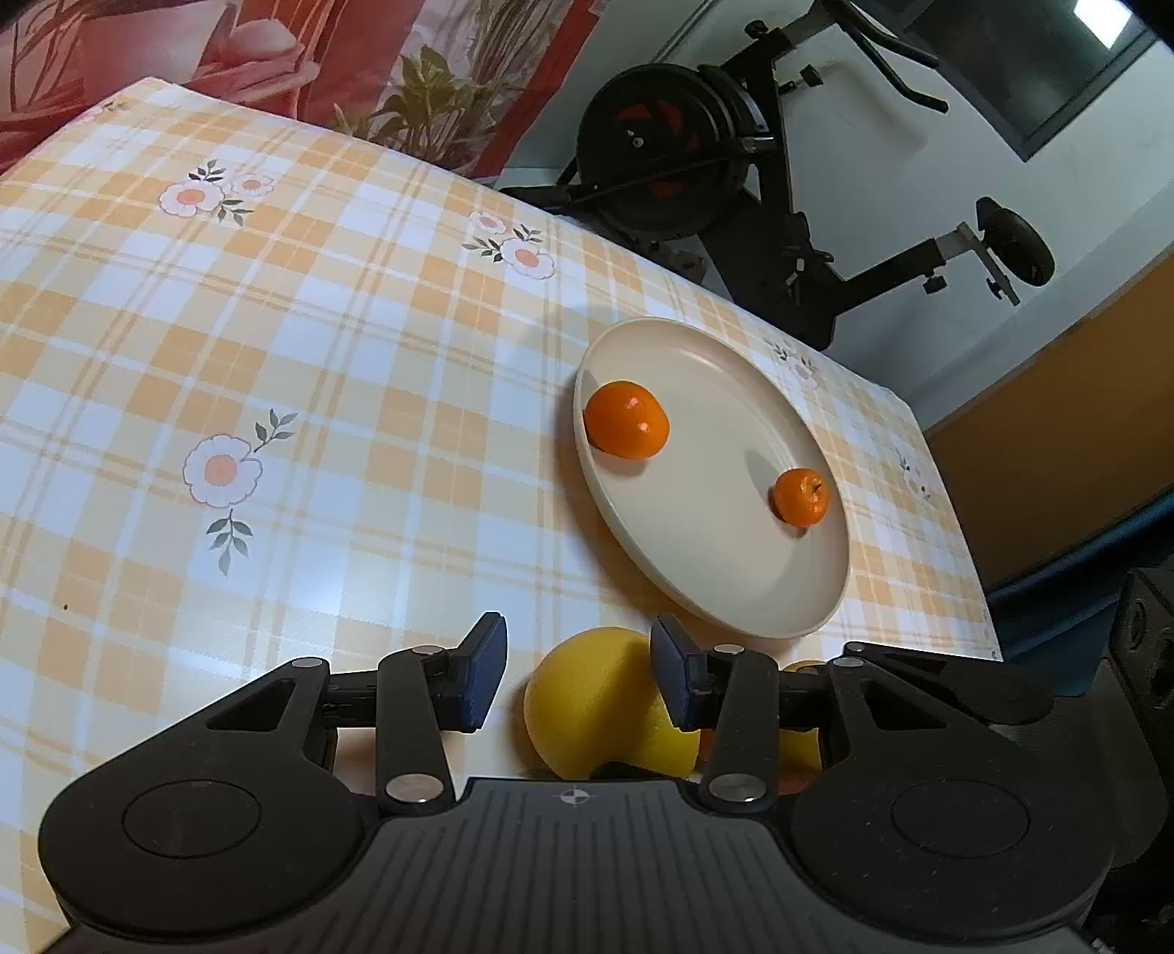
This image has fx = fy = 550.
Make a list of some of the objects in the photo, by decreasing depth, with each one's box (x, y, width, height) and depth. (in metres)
- black exercise bike: [502, 0, 553, 350]; 1.099 m
- beige plate: [573, 318, 276, 320]; 0.279 m

